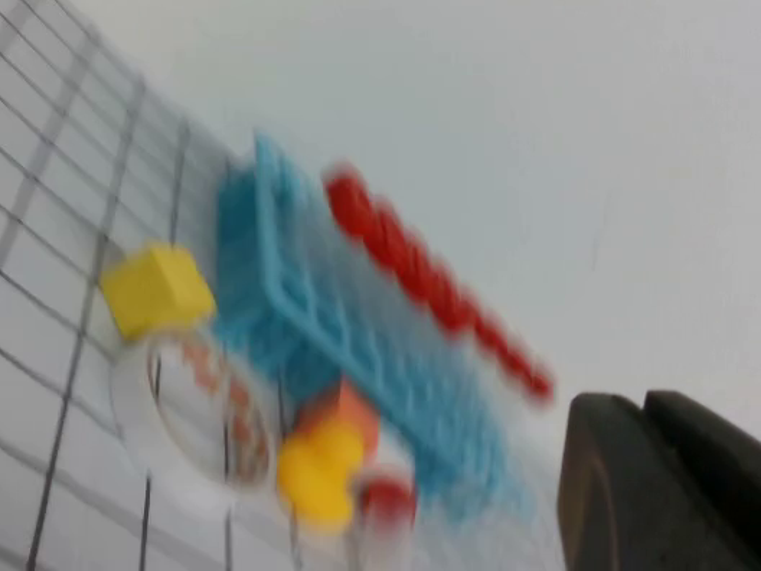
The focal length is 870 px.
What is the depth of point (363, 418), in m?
0.488
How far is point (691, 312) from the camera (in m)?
0.763
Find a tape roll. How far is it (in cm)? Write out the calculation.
Position in the image: (153, 430)
Edges: (151, 336), (232, 505)
Size in the image = √((232 − 151)² + (505 − 336)²) = 187 px
Physical size ≈ 8.3 cm
Depth = focal length × physical size / size in the image = 870 × 8.3 / 187 = 38.6 cm
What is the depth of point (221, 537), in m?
0.381
